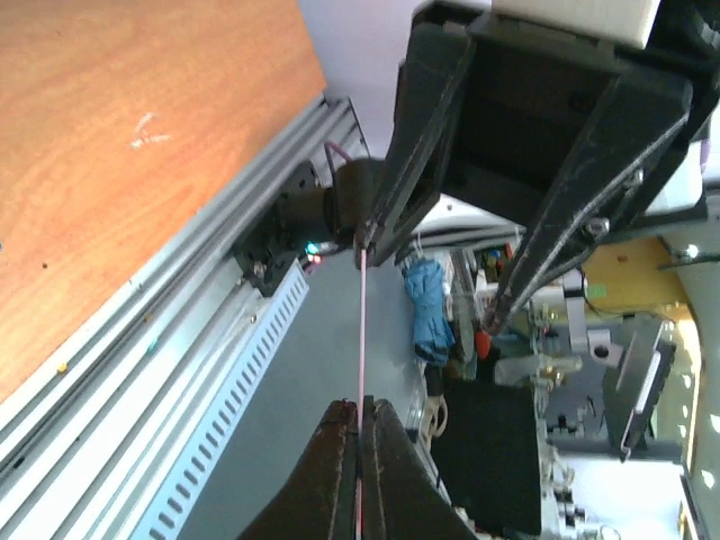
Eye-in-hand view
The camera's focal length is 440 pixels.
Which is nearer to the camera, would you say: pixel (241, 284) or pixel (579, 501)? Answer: pixel (241, 284)
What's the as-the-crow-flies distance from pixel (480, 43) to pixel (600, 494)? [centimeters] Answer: 361.3
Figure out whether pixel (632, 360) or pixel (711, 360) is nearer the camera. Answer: pixel (632, 360)
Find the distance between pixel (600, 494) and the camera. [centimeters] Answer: 294.7
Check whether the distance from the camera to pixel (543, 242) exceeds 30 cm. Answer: No.
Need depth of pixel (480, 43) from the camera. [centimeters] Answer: 14.1
